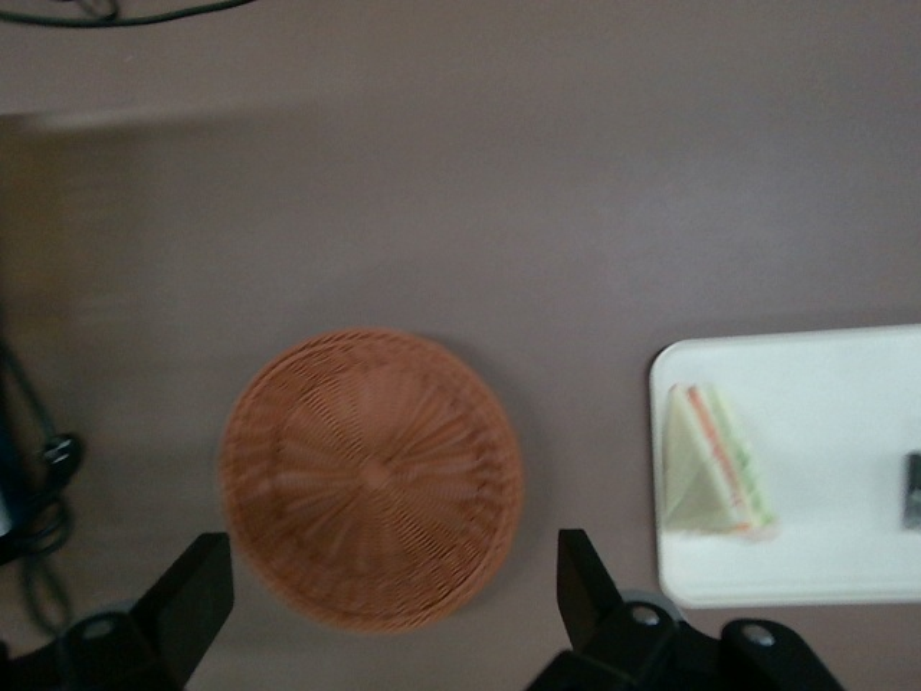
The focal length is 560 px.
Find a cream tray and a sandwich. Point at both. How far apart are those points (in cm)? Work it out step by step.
Cream tray: at (828, 554), depth ~ 54.5 cm
Sandwich: at (715, 464), depth ~ 54.9 cm
Offset across the image ~ 14.1 cm
Depth offset = 54.9 - 54.5 = 0.4 cm
Straight-line distance = sqrt(offset across the image**2 + depth offset**2) = sqrt(14.1**2 + 0.4**2) = 14.1 cm
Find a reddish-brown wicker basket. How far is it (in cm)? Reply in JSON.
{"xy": [371, 478], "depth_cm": 57.1}
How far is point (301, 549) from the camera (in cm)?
57.5
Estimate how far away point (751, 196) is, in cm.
53.5
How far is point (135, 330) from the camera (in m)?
0.597
